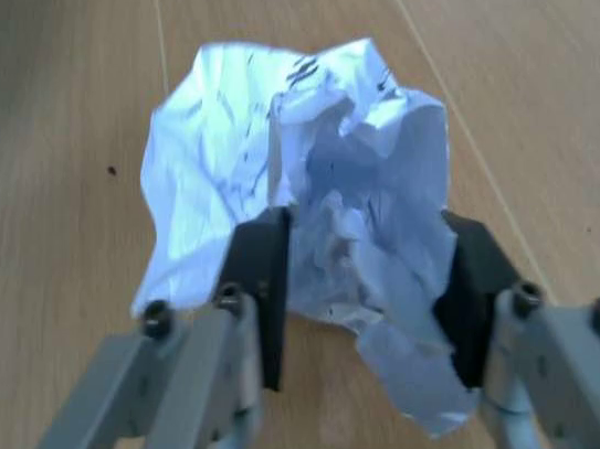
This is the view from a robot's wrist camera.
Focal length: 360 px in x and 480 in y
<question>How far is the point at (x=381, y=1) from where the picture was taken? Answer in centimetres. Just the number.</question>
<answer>21.9</answer>
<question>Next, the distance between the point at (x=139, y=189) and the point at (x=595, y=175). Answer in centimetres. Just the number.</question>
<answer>22.5</answer>
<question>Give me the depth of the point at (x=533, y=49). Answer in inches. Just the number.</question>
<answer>7.5</answer>
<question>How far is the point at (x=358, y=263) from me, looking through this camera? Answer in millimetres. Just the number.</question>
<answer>113</answer>
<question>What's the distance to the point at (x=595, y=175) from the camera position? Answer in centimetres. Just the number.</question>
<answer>16.2</answer>
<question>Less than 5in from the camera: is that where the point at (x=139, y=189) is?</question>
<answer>no</answer>
